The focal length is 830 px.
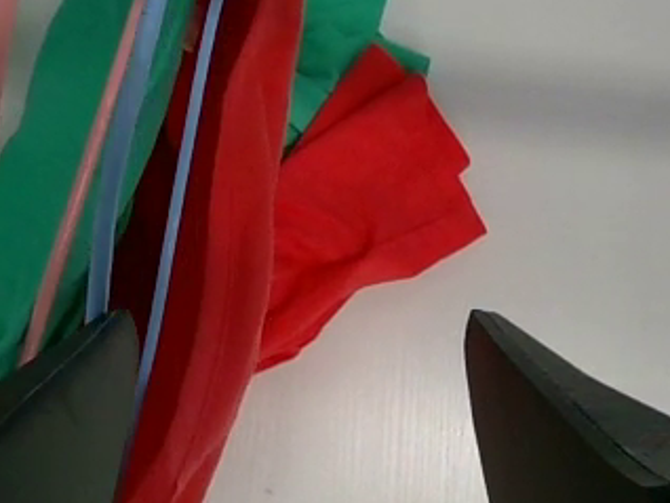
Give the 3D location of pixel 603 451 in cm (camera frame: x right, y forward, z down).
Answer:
(2.7, 8.5, 2.0)

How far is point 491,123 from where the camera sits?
542 millimetres

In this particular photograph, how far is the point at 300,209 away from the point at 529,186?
0.159 m

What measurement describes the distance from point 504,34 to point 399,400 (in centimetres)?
25.0

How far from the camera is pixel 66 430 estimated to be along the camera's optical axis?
0.353 feet

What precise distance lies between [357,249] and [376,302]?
50 mm

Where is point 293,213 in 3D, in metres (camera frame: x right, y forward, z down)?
(-0.024, 0.477, -0.022)

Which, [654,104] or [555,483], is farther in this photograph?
[654,104]

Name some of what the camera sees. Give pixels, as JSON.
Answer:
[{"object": "blue hanger", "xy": [144, 28]}]

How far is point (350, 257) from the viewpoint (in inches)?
19.22

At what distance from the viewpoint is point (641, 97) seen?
549mm

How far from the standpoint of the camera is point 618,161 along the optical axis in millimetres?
543

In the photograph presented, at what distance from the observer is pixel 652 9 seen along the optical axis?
0.557 metres

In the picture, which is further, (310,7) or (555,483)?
(310,7)

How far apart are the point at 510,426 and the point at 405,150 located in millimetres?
393

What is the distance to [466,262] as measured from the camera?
0.531 m

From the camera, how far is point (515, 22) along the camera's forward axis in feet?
1.808

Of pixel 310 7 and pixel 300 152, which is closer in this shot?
pixel 300 152
